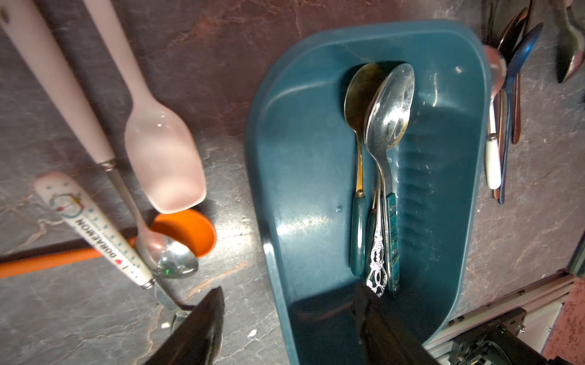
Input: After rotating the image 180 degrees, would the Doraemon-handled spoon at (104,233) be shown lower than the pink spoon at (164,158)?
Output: No.
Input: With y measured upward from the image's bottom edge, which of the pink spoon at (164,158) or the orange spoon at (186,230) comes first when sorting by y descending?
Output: The pink spoon.
